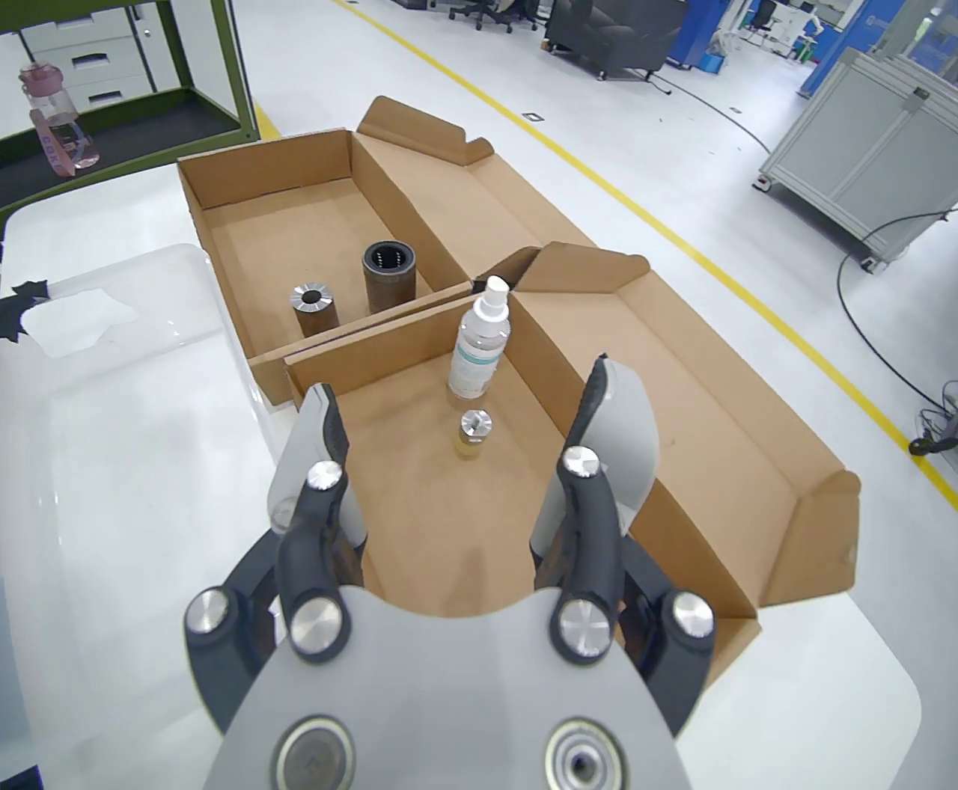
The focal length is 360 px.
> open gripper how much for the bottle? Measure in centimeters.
approximately 3.9 centimetres
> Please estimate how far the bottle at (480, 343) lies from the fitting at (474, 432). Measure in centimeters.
approximately 7.2 centimetres
